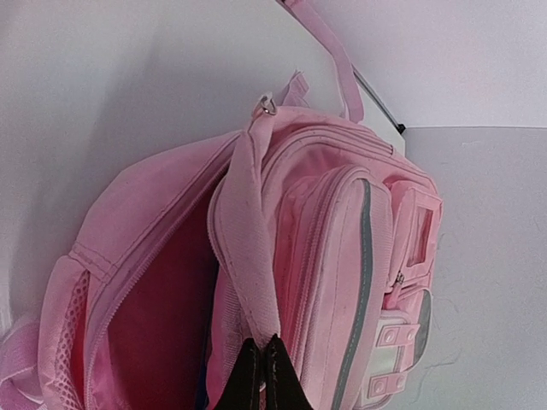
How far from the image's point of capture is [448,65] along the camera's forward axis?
0.407 metres

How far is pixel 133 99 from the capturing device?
0.175 metres

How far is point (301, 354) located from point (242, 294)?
0.195 ft

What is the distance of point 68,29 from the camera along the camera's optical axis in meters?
0.132

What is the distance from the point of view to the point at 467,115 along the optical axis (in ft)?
1.879

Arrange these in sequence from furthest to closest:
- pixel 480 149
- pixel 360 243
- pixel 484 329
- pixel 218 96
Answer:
1. pixel 480 149
2. pixel 484 329
3. pixel 218 96
4. pixel 360 243

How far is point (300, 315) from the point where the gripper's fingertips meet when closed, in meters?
0.034

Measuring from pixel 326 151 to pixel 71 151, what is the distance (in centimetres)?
15.4

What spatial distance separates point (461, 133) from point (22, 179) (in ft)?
2.816

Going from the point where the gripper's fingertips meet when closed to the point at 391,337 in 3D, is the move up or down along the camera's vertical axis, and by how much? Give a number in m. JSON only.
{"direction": "down", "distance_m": 0.088}

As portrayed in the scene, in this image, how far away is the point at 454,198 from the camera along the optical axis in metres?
0.646

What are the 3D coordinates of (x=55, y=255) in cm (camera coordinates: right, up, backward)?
(-12.5, -3.3, -14.0)

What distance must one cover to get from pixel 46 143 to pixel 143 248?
9.6 cm

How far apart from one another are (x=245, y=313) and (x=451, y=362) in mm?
790

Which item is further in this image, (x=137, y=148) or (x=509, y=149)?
(x=509, y=149)

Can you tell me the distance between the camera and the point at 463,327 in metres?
0.573

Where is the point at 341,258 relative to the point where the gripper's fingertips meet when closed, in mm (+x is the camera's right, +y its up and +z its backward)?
(37, 23, -46)

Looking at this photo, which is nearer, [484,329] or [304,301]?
[304,301]

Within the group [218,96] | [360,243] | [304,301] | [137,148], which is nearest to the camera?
[304,301]

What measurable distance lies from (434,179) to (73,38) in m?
0.794

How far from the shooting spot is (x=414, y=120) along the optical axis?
68.6 cm

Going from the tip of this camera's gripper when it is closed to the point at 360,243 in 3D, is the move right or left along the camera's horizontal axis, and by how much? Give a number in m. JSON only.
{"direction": "right", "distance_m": 0.050}

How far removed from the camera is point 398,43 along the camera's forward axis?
38.6cm

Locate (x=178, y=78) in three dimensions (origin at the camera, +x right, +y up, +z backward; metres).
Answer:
(-0.067, 0.092, -0.200)

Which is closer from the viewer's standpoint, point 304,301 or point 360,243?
point 304,301

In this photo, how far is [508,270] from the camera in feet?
1.722

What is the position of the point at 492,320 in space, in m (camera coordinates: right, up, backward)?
(0.562, -0.300, -0.527)
